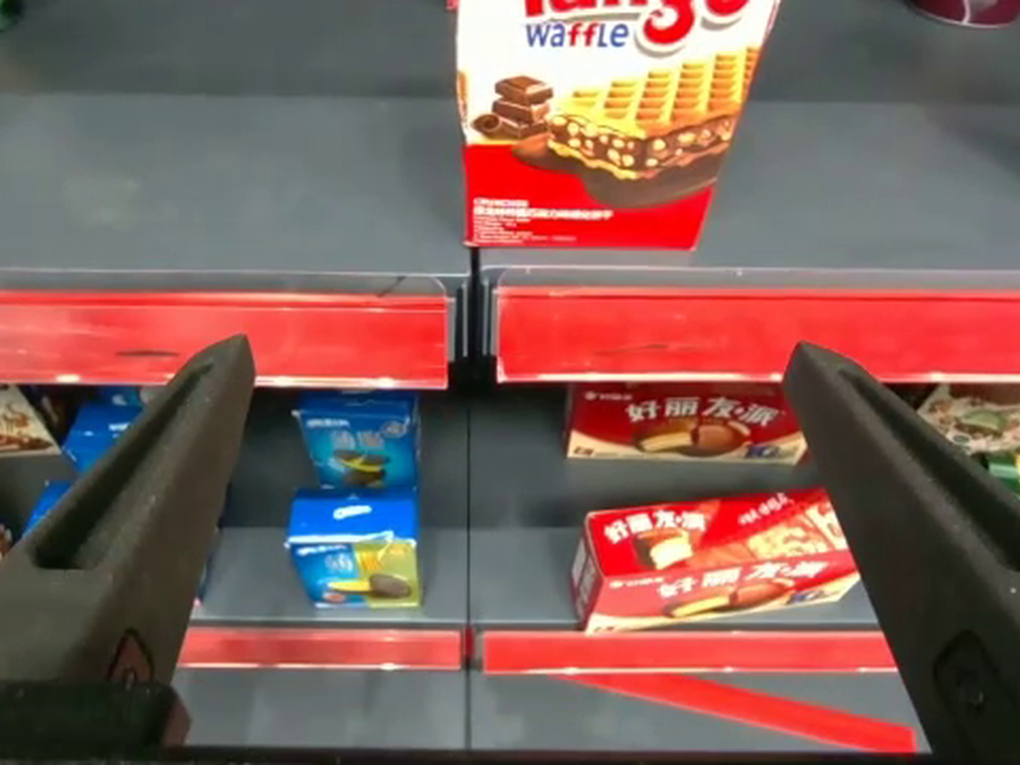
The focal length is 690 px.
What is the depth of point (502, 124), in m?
0.240
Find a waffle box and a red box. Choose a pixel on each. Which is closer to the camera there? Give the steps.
Waffle box: pixel (602, 83), depth: about 22.9 cm
Red box: pixel (683, 562), depth: about 51.1 cm
Compare the depths: 22.9 < 51.1
Answer: waffle box
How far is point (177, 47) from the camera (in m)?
0.404
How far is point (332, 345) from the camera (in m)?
0.284
